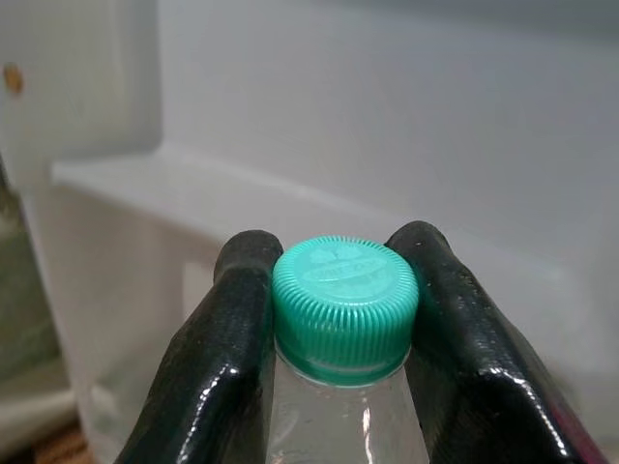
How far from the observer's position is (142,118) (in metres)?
0.27

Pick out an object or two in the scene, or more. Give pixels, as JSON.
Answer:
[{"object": "clear plastic bottle", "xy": [346, 425]}]

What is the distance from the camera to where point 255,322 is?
64mm

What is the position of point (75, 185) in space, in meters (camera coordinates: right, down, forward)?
(-0.148, -0.026, 0.249)

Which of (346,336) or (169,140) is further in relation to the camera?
(169,140)

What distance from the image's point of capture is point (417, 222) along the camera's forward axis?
9.7 cm

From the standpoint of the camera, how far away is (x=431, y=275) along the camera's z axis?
0.07 meters

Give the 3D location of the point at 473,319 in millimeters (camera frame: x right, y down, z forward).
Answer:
(26, 15, 62)

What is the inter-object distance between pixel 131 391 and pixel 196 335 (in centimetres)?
38.7

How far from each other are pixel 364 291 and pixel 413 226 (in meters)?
0.03

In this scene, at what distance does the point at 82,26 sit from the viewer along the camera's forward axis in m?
0.23

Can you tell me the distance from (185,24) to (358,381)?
0.23 meters

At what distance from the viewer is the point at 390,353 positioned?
7.2 centimetres

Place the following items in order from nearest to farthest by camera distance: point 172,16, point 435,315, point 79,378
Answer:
point 435,315 < point 172,16 < point 79,378

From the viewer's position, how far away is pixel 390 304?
70 mm

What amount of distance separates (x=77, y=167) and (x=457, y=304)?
258mm

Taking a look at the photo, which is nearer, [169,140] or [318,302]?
[318,302]

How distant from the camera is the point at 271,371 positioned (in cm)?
6.9
